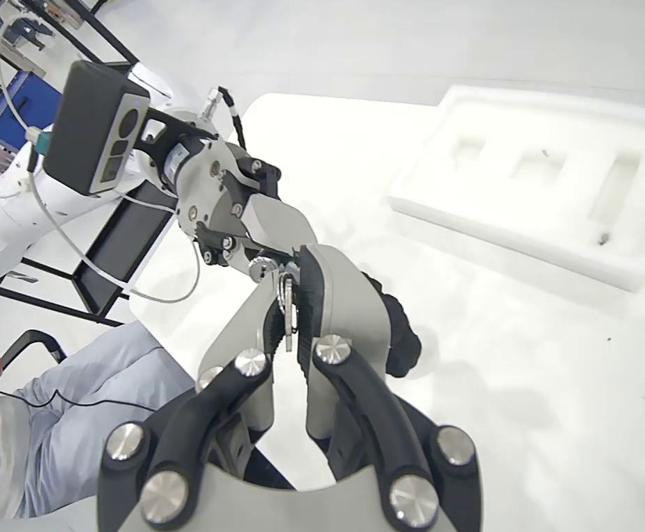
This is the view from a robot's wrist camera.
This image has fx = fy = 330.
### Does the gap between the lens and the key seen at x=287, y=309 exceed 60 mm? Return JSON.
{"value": true}

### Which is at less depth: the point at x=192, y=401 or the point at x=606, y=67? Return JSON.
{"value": "point at x=192, y=401"}

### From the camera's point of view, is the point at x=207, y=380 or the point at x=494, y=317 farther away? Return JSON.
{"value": "point at x=494, y=317"}

